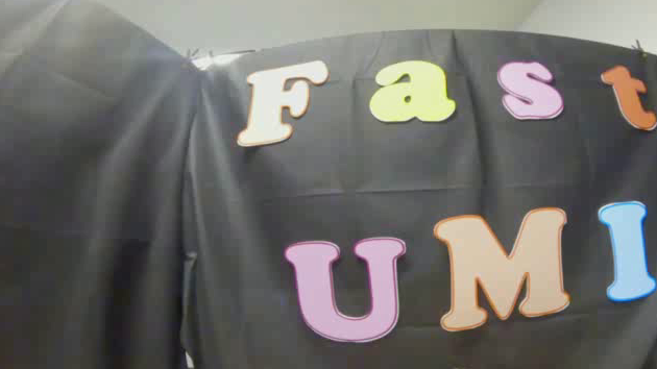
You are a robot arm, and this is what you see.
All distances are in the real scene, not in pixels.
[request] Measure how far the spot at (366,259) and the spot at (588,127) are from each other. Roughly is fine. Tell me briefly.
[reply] Straight-line distance, the spot at (366,259) to the spot at (588,127): 30in.
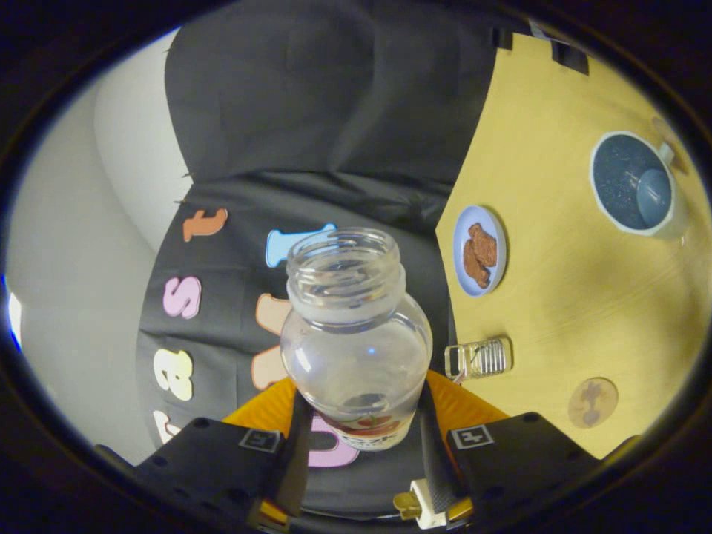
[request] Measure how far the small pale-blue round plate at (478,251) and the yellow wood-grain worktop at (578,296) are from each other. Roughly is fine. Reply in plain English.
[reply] Straight-line distance, the small pale-blue round plate at (478,251) to the yellow wood-grain worktop at (578,296): 9in.
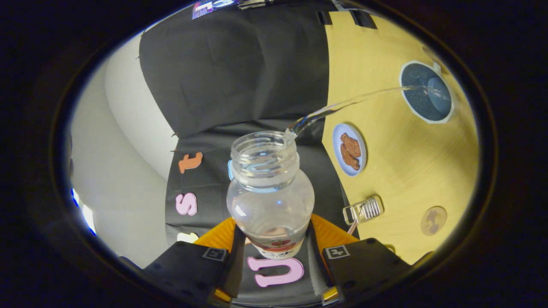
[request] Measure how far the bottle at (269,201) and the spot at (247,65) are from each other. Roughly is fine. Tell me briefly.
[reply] Straight-line distance, the bottle at (269,201) to the spot at (247,65): 43in.
